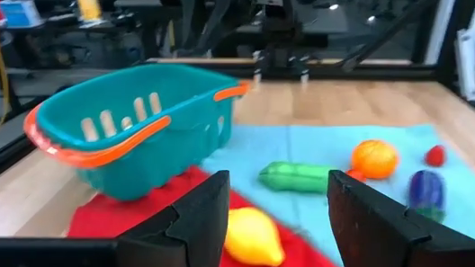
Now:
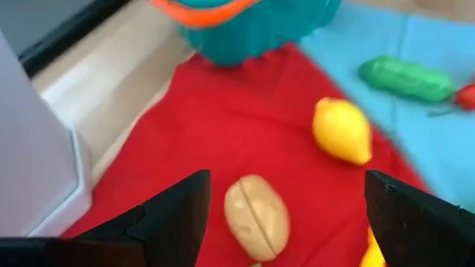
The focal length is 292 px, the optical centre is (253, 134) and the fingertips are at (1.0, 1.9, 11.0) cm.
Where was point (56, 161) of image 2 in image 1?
out of view
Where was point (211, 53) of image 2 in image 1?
[113, 190]
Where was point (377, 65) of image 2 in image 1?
[272, 170]
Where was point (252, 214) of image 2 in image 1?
out of view
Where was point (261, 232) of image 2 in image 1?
out of view
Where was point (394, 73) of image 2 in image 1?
[288, 174]
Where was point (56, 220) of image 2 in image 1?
out of view
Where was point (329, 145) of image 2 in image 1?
[242, 253]
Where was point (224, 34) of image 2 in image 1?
[124, 169]
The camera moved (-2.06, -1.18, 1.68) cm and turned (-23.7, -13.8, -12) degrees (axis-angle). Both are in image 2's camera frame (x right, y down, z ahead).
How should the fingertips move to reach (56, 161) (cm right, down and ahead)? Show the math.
Same point in image 1: out of view, so can't triangulate
Depth ≈ 19.1 cm
Right of the camera ≈ -13.1 cm
Down from the camera ≈ 1.8 cm
Offset = (right, down, depth) - fingertips = (-13.1, 1.8, 19.1) - (1.0, 1.9, 11.0) = (-14.1, -0.1, 8.1) cm
Is that point where the fingertips would close? no
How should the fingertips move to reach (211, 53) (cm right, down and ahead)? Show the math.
Same point in image 1: (113, 190)
Lens distortion: small
With the camera's turn undone = (113, 190) rotated by (23.7, 13.8, 12) degrees = (194, 46)
Shift in x = 194 - 211 = -17 px
Pixels from centre = 194 - 253 = -59 px
Depth = (focal length * move right - pixels from centre * move ahead) / shift = (292 * (-2.06) - (-59) * 1.68) / (-17) = (-601.52 - (-99.12)) / (-17) = -502.4 / (-17) = 29.6 cm
Right of the camera = (x - centre x) * depth / focal length = (211 - 253) * 29.6 / 292 = -4.3 cm
Down from the camera = (y - centre y) * depth / focal length = (53 - 134) * 29.6 / 292 = -8.2 cm
Offset = (right, down, depth) - fingertips = (-4.3, -8.2, 29.6) - (1.0, 1.9, 11.0) = (-5.3, -10.1, 18.6) cm
Is that point where the fingertips would close? no
